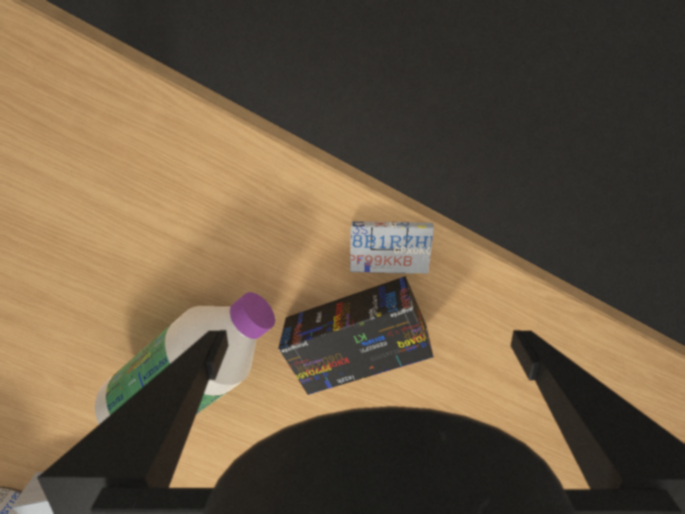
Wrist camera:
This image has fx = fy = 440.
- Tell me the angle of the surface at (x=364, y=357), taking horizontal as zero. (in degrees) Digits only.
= 0
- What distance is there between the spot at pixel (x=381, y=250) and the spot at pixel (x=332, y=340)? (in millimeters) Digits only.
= 71
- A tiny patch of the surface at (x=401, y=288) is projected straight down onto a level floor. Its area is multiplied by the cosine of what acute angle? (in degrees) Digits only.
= 89
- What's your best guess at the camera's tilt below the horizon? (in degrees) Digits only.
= 61
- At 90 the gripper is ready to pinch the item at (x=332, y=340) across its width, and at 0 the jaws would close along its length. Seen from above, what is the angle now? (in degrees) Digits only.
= 23
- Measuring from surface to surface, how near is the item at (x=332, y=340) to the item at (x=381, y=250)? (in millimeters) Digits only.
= 6
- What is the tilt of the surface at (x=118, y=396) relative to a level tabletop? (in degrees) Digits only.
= 47
